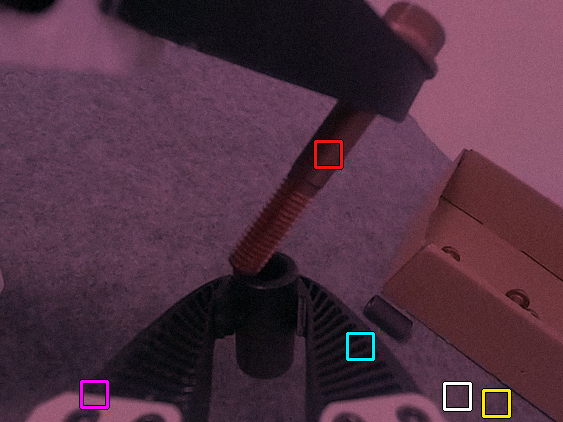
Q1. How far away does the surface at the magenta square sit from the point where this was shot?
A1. 7.5 cm

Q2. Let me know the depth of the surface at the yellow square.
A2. 30.6 cm

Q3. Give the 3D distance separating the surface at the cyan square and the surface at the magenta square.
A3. 5.7 cm

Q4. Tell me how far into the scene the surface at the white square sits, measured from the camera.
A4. 29.6 cm

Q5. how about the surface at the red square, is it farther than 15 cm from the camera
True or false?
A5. False

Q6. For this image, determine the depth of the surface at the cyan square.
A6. 9.4 cm

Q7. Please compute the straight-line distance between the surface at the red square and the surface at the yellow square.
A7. 29.6 cm

